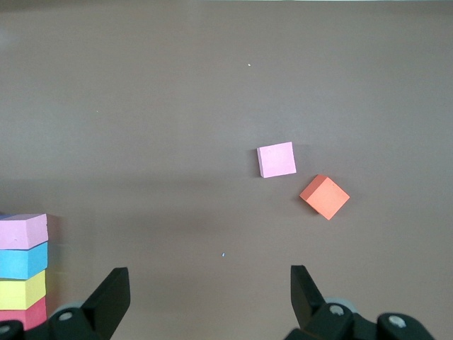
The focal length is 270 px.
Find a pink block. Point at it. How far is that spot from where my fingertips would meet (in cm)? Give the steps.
Where the fingertips would meet: pixel (210, 270), depth ≈ 16.4 cm
Pink block: pixel (276, 159), depth ≈ 52.7 cm
Forward = object depth − fingertip depth = 52.7 − 16.4 = 36.3 cm
Right of the fingertips ≈ 10.3 cm
Down from the fingertips ≈ -8.3 cm
Distance = √(forward² + right² + down²) = √(36.3² + 10.3² + (-8.3)²) = 38.6 cm
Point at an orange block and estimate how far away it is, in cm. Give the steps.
Position in the image: (326, 197)
Edges: (310, 183), (339, 208)
Apparent span = √((339 − 310)² + (208 − 183)²) = 38 px
Real span ≈ 7.4 cm
Distance = focal length × real span ÷ apparent span = 270 × 7.4 ÷ 38 = 52.6 cm
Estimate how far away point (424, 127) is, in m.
0.569
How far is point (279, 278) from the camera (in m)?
0.601
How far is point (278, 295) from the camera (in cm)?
60.3
